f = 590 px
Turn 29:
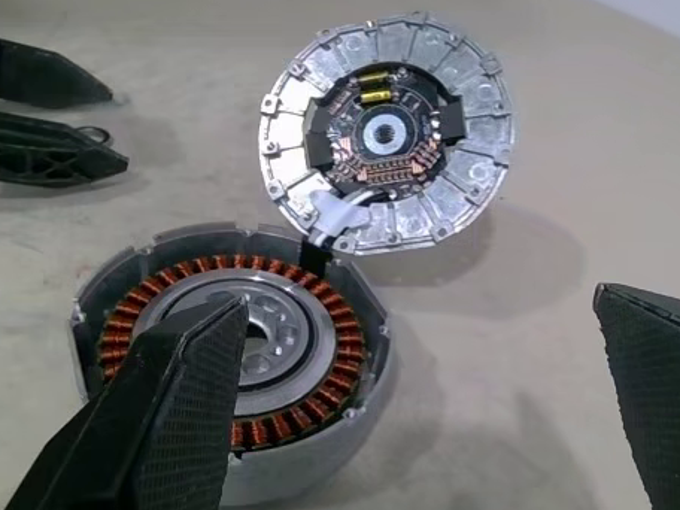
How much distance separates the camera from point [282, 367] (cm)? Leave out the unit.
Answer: 16.7
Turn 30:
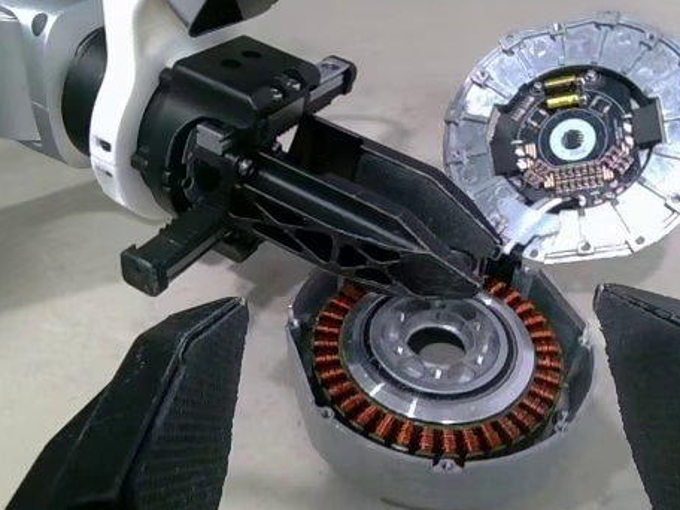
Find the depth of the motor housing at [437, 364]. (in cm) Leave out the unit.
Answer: 17.5
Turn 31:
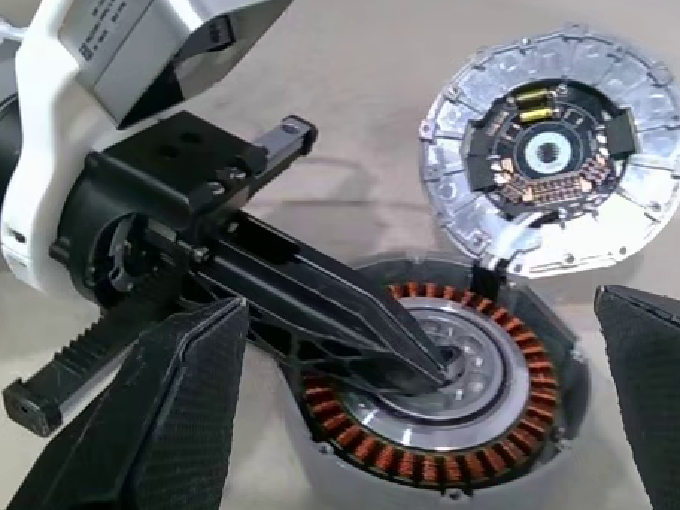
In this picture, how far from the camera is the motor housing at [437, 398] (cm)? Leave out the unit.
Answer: 16.2
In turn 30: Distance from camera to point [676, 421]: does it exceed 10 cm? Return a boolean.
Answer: false
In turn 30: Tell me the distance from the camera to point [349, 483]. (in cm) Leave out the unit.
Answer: 16.7
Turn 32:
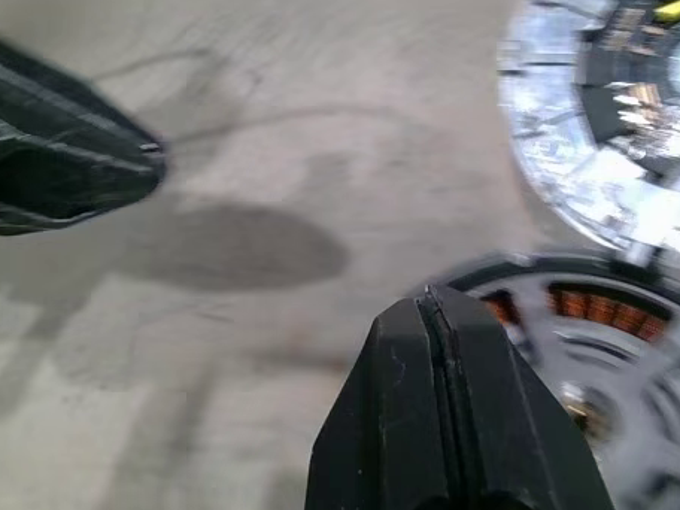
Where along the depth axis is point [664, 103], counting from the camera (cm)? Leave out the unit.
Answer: 13.6
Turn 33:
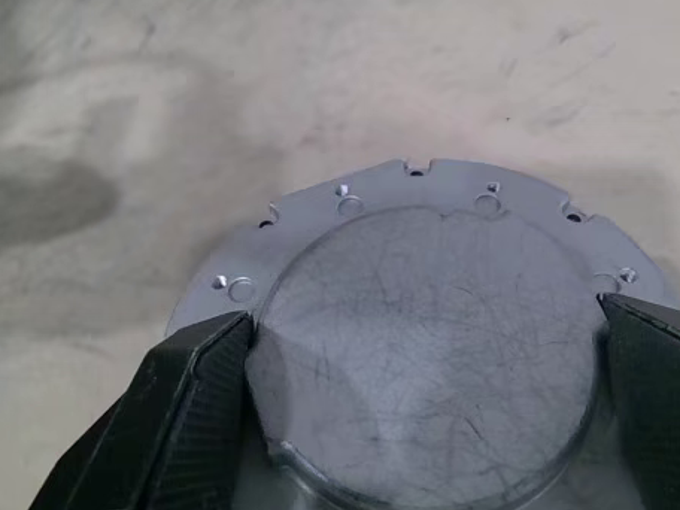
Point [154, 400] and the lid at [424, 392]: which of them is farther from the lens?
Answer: lid at [424, 392]
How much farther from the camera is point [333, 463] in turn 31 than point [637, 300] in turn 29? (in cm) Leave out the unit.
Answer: 5.9
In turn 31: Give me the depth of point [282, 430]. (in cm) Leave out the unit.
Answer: 18.3
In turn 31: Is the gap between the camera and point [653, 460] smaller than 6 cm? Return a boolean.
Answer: false
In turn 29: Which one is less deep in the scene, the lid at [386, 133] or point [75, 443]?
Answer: point [75, 443]
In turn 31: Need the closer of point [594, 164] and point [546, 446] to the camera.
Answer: point [546, 446]
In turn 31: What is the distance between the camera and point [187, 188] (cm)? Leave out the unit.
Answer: 14.6
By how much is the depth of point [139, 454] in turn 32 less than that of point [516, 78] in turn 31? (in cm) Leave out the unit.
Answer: 7.0
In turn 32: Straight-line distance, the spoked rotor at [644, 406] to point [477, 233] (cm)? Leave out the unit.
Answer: 7.6
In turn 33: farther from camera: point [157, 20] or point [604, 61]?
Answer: point [157, 20]
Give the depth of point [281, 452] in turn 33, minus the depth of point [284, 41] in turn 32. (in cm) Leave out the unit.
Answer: -19.0
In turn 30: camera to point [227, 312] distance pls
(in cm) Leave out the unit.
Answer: 9.5
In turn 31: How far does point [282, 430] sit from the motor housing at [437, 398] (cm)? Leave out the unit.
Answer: 5.1
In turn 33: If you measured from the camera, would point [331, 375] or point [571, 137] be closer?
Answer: point [331, 375]
